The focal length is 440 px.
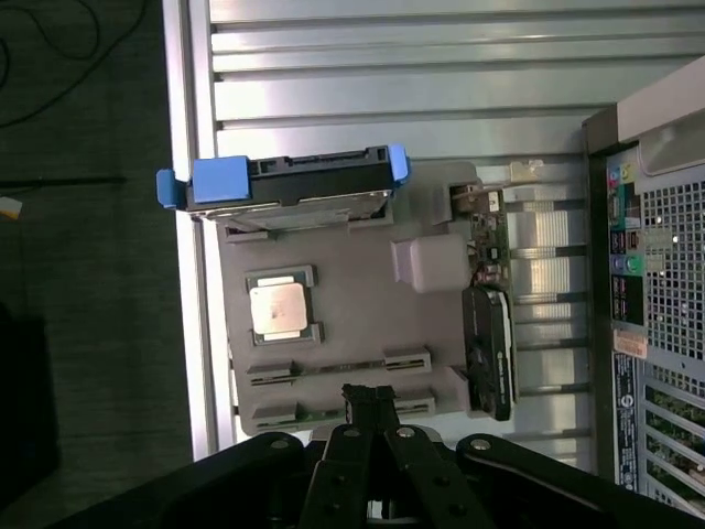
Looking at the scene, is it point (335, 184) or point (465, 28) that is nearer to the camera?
point (335, 184)

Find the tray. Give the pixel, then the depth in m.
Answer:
(353, 308), 0.357 m

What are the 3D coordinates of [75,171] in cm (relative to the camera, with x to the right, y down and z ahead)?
(-76.9, -27.3, 119.5)

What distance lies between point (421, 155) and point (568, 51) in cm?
15.6

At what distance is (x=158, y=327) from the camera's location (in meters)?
1.201

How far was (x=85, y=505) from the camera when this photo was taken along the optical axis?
1.216 meters

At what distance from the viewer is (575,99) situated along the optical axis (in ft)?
1.203

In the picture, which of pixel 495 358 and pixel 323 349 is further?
pixel 323 349

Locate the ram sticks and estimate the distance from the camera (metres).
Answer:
[332, 367], 0.355 metres

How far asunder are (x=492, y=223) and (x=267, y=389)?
0.221 m

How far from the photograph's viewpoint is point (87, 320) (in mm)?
1201

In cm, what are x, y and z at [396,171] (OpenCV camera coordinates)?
(2.0, -4.5, 19.9)

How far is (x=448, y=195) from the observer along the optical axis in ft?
1.050

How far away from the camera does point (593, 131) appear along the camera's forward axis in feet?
1.118

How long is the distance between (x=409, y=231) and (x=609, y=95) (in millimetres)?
210

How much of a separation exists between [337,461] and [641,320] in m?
0.316

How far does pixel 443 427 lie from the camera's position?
36.9cm

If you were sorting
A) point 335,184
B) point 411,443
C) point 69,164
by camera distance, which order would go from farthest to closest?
point 69,164 → point 335,184 → point 411,443

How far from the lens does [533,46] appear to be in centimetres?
36.5
